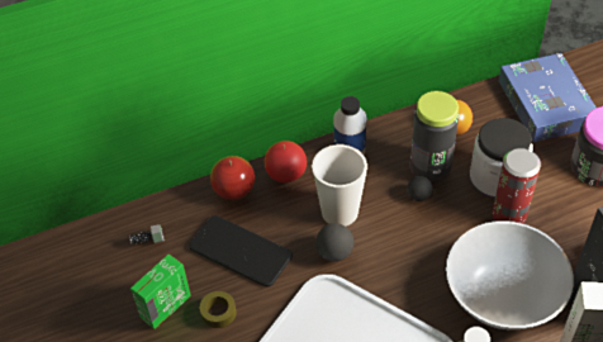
The z-distance from the camera to the can at <516, 186> is 1.3 meters.
Measured point to point, the can at <516, 186> and the bottle at <350, 124> are 0.3 meters apart.
From the lens, the bottle at <350, 124> is about 1.4 meters away.
Relative to the camera, pixel <319, 127> is deeper than pixel <171, 264> by 0.8 meters.
From where the picture was taken, pixel <466, 226> is about 1.4 meters away.
The direct distance between pixel <171, 200> and pixel <466, 226> works out to 0.5 meters.
The photo places pixel <542, 99> at a depth of 1.5 meters.
